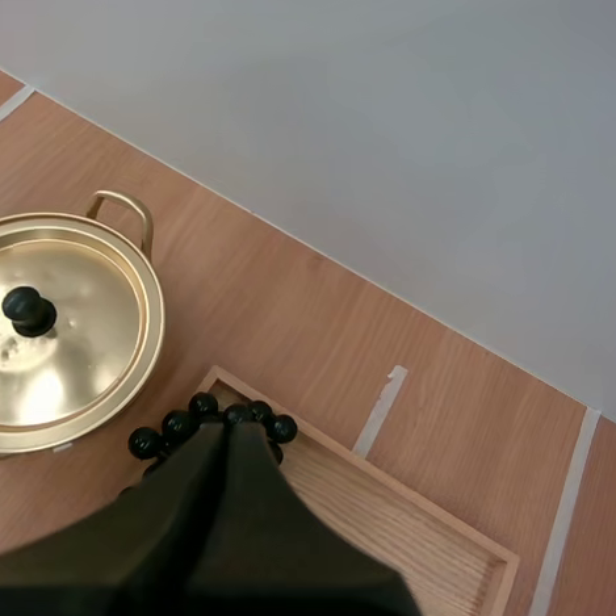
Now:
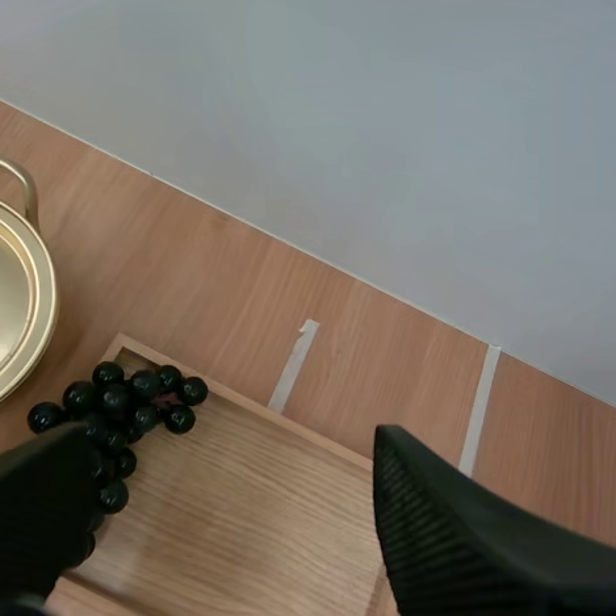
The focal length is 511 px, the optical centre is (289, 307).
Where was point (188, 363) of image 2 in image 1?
[277, 399]
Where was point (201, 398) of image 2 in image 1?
[290, 437]
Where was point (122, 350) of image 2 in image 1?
[217, 381]
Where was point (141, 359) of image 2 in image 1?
[233, 392]
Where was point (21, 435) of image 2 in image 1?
[120, 457]
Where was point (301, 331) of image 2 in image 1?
[389, 377]
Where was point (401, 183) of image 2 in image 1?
[507, 237]
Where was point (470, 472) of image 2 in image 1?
[564, 543]
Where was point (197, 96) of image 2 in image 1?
[308, 144]
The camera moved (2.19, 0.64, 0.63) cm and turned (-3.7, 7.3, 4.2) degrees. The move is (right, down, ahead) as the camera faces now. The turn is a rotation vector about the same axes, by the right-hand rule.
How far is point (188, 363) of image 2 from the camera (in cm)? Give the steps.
Same point in image 1: (277, 399)
Lens distortion: small
With the camera's turn undone = (277, 399) rotated by (3.7, -7.3, -4.2) degrees = (217, 369)
Parallax in x = 217 - 188 = 29 px
Pixels from centre = 217 - 289 = -72 px
Depth = (focal length * move right - pixels from centre * move ahead) / parallax = (511 * 2.19 - (-72) * 0.63) / 29 = (1119.09 - (-45.36)) / 29 = 1164.45 / 29 = 40.2 cm
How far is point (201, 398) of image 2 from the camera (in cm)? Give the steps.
Same point in image 1: (290, 437)
Lens distortion: small
With the camera's turn undone = (290, 437) rotated by (3.7, -7.3, -4.2) degrees = (233, 405)
Parallax in x = 233 - 201 = 32 px
Pixels from centre = 233 - 289 = -56 px
Depth = (focal length * move right - pixels from centre * move ahead) / parallax = (511 * 2.19 - (-56) * 0.63) / 32 = (1119.09 - (-35.28)) / 32 = 1154.37 / 32 = 36.1 cm
